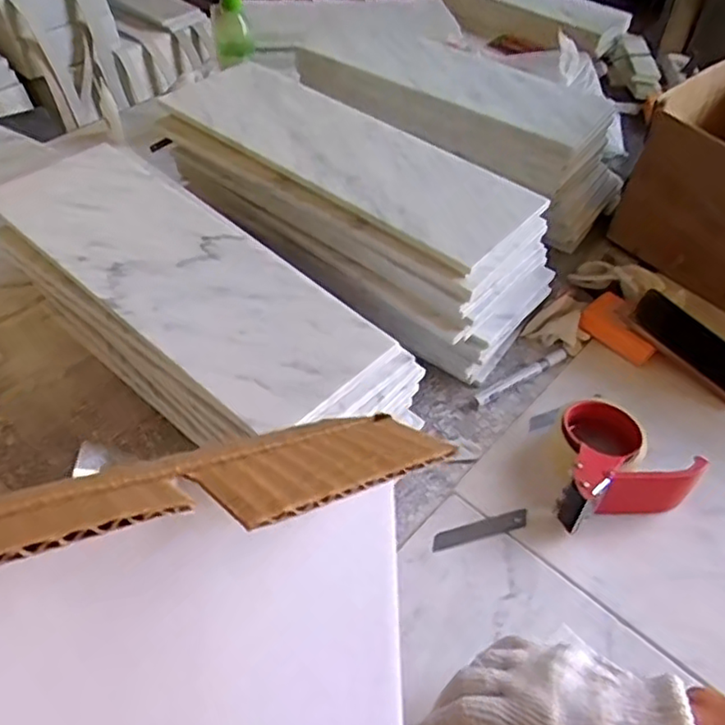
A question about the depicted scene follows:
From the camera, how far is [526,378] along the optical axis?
77.0 cm

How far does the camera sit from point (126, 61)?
83.02 inches

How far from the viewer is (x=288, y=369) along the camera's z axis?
56.2cm

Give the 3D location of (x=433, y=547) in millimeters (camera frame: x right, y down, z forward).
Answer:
(69, 177, 626)

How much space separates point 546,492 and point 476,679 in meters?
0.310

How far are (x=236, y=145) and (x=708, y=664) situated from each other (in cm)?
70.0

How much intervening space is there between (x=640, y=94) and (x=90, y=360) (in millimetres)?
1128

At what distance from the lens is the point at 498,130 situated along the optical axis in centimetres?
89.5

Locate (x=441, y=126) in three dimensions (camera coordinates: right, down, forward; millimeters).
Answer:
(113, -339, 934)

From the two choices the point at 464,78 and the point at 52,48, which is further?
the point at 52,48

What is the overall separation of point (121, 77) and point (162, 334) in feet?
6.146

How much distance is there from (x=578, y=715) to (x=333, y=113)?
2.251ft

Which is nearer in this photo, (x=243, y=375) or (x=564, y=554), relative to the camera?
(x=243, y=375)

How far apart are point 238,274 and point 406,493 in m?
0.280

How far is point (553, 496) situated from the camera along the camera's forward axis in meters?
0.655

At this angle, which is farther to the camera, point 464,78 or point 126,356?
point 464,78

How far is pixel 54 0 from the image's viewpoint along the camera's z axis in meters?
1.896

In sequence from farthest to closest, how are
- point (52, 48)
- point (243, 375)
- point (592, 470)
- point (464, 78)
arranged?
point (52, 48) → point (464, 78) → point (592, 470) → point (243, 375)

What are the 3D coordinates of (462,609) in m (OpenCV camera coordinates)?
(0.090, 0.222, 0.586)

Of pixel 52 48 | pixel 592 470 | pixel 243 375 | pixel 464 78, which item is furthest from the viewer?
pixel 52 48

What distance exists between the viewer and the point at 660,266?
89.8 centimetres

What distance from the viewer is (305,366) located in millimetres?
566

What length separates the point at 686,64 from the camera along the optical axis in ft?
4.322
